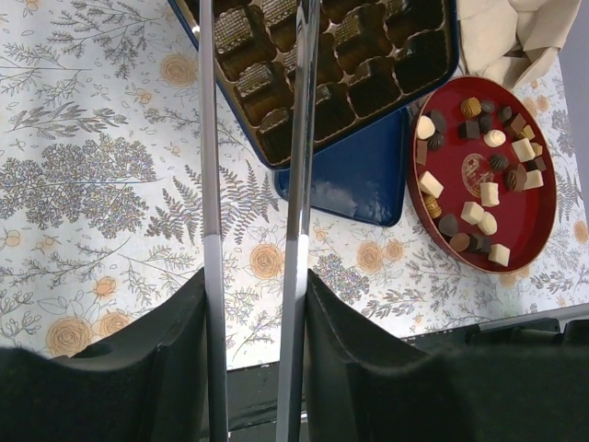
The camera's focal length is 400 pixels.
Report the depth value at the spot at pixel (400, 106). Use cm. 33.5cm
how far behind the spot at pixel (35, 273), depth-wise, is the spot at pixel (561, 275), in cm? 35.2cm
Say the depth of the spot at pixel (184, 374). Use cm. 8.7cm
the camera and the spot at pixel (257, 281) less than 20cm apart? No
